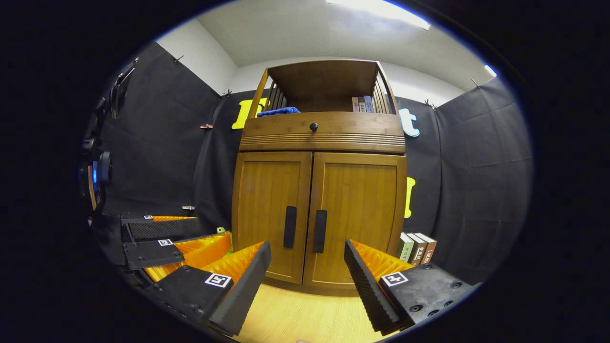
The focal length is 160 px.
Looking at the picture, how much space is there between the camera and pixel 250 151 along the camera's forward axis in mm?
494

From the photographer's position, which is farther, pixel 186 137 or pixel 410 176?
pixel 410 176

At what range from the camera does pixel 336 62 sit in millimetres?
560

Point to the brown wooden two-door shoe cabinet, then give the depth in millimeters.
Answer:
(319, 190), 418 millimeters

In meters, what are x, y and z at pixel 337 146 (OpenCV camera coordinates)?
(0.092, -0.095, 0.430)

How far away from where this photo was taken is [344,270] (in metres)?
0.367

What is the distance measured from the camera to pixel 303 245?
41.4 centimetres

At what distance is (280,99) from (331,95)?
335mm

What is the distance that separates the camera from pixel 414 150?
2.991ft

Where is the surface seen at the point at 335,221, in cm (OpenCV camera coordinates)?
(8.1, 14.4, 39.8)

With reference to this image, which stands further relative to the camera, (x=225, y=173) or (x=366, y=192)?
(x=225, y=173)

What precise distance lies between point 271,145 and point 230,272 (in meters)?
0.443

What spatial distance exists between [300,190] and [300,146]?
149 millimetres

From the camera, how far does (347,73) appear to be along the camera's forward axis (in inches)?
24.76

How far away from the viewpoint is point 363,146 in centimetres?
41.1

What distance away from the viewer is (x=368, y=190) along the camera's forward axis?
0.389m

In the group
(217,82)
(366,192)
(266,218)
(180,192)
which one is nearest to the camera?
(366,192)

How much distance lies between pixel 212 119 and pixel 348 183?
120.6cm
